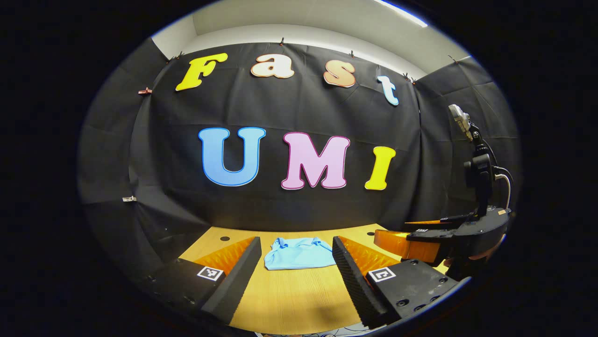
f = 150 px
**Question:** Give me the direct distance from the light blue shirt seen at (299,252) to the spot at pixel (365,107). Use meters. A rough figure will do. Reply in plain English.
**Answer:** The spot at pixel (365,107) lies at a distance from the light blue shirt seen at (299,252) of about 0.91 m.

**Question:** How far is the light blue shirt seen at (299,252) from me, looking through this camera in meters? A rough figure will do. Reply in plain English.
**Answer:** Measured from the camera, the light blue shirt seen at (299,252) is 0.58 m away.

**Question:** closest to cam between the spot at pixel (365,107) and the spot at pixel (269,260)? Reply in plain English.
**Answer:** When the spot at pixel (365,107) and the spot at pixel (269,260) are compared by distance to the camera, the closer is the spot at pixel (269,260).

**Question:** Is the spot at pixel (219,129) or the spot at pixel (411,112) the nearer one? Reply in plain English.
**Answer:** In the comparison between the spot at pixel (219,129) and the spot at pixel (411,112), the closer to the camera is the spot at pixel (219,129).

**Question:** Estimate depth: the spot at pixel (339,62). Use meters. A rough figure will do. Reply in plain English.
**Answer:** Along the camera's viewing axis, the spot at pixel (339,62) is 0.68 m out.

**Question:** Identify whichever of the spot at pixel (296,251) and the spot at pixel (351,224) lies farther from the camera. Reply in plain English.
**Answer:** Between the spot at pixel (351,224) and the spot at pixel (296,251), the one that lies farther from the camera is the spot at pixel (351,224).

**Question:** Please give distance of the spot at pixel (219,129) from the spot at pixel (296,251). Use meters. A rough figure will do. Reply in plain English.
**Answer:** Measured point to point, the spot at pixel (219,129) and the spot at pixel (296,251) are 0.73 m apart.

